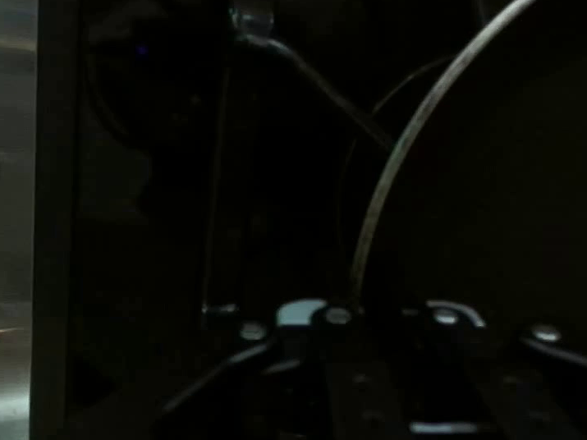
Of the point at 25,13 and the point at 372,382, the one sitting further away is the point at 25,13.
The point at 80,347 has a depth from the camera of 0.24 meters.
The point at 65,120 appears at a camera distance of 0.21 meters.
